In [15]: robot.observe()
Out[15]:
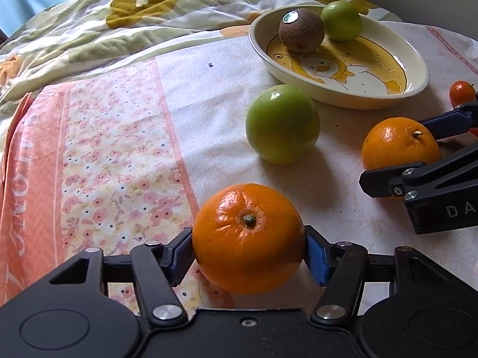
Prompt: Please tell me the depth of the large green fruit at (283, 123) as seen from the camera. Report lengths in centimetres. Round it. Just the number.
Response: 18

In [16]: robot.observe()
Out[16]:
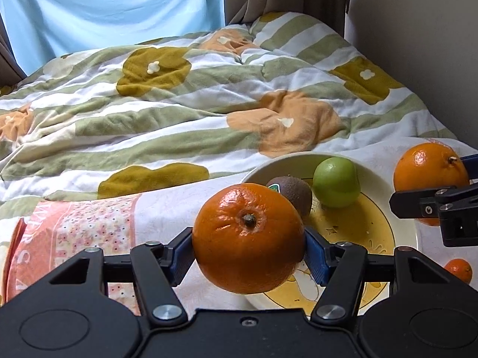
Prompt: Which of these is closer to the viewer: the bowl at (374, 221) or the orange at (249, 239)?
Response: orange

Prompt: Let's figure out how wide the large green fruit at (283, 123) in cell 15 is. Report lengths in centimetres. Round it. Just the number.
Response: 5

